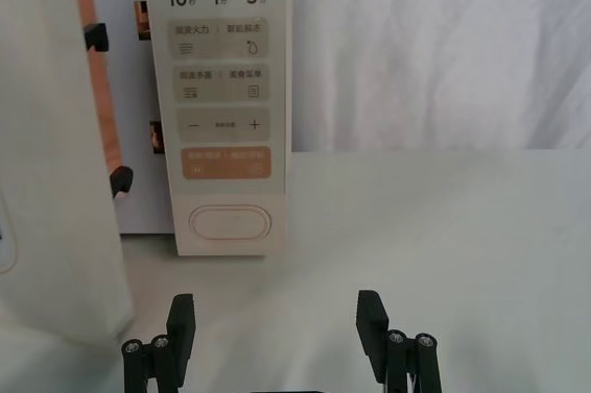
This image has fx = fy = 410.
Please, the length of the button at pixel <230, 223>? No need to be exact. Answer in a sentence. Measured end to end, the button at pixel <230, 223> is approximately 0.06m.
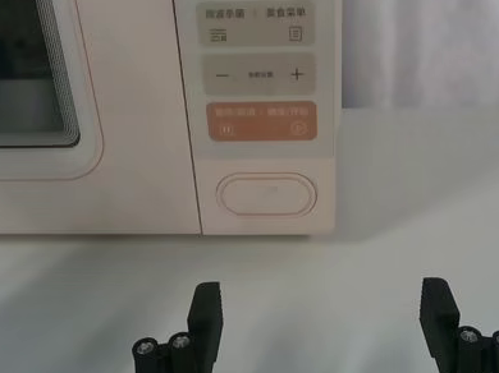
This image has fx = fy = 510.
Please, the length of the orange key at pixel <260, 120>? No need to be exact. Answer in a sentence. Measured end to end, the orange key at pixel <260, 120> is approximately 0.06m.
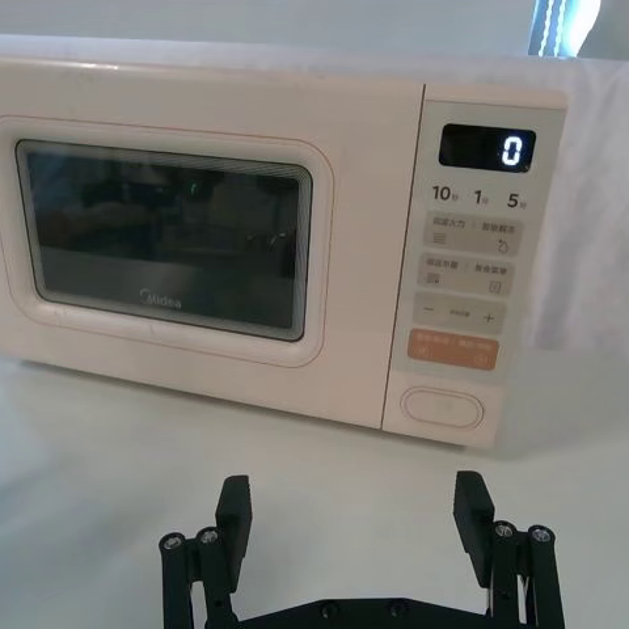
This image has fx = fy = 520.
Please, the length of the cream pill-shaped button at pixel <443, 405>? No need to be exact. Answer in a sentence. Measured end to end, the cream pill-shaped button at pixel <443, 405> is approximately 0.06m.
